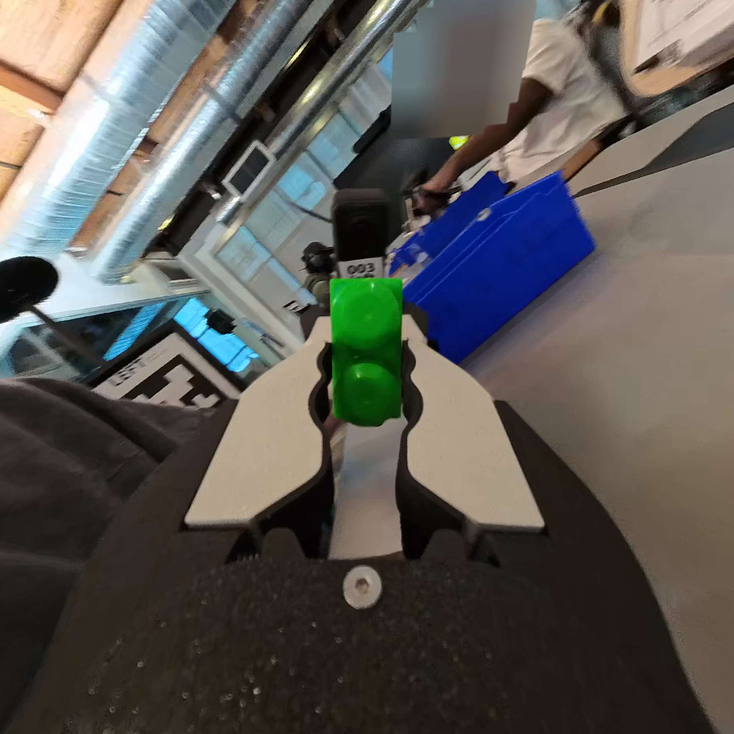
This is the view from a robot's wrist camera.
Operator: Let me know whether the surface at 733,201 is farther from the camera than 6in.
Robot: Yes
Operator: Roughly how much farther back than the white shirt @ 562,94 is the surface at 176,81, in inches? Roughly is fine.
Robot: About 55in
Operator: Which of these is closer to the viewer: the surface at 644,0 or the surface at 109,470?
Robot: The surface at 644,0
Operator: Checking: how far is the surface at 126,480 from my camera right now, in inches? Roughly is fine.
Robot: About 13in
